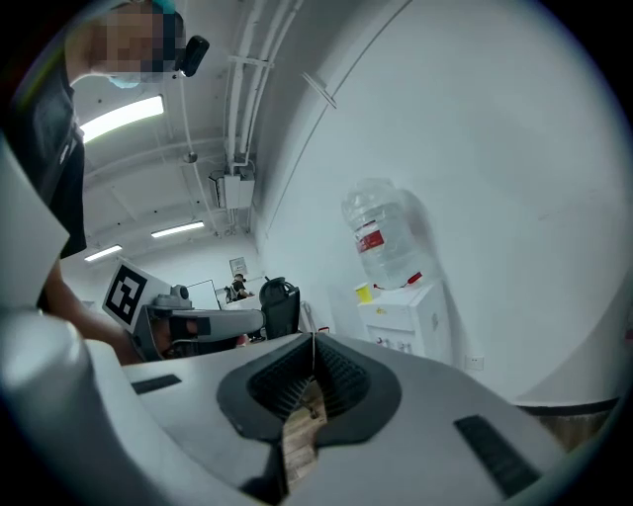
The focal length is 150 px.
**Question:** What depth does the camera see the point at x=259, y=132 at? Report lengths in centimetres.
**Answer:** 188.6

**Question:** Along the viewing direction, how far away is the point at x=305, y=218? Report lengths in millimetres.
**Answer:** 1539

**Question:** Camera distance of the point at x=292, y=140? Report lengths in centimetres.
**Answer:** 134.4

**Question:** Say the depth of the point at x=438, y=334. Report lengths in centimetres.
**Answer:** 47.0

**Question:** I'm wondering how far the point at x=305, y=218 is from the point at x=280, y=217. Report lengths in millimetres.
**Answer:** 770

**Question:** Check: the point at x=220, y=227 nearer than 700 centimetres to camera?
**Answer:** Yes

